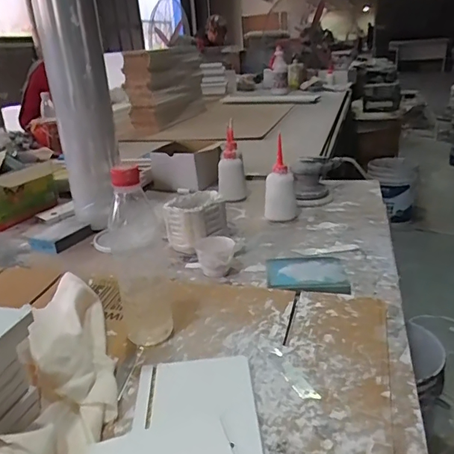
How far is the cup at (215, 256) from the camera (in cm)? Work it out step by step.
Endpoints: (215, 235), (215, 277)
Actual size: about 6.7 cm
Apparent size = 277 - 235 = 42 px
Focal length: about 470 px
Depth = focal length * actual size / apparent size = 470 * 6.7 / 42 = 75.0 cm
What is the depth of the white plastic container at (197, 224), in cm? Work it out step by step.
Endpoints: (194, 192), (194, 253)
Actual size: about 11.1 cm
Apparent size = 253 - 192 = 61 px
Depth = focal length * actual size / apparent size = 470 * 11.1 / 61 = 85.5 cm
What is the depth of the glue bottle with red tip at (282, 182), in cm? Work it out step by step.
Endpoints: (279, 132), (279, 221)
Actual size: about 17.9 cm
Apparent size = 221 - 132 = 89 px
Depth = focal length * actual size / apparent size = 470 * 17.9 / 89 = 94.5 cm
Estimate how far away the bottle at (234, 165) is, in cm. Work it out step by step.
Endpoints: (230, 119), (241, 201)
Actual size: about 19.1 cm
Apparent size = sqrt((241 - 230)^2 + (201 - 119)^2) = 83 px
Depth = focal length * actual size / apparent size = 470 * 19.1 / 83 = 108.2 cm
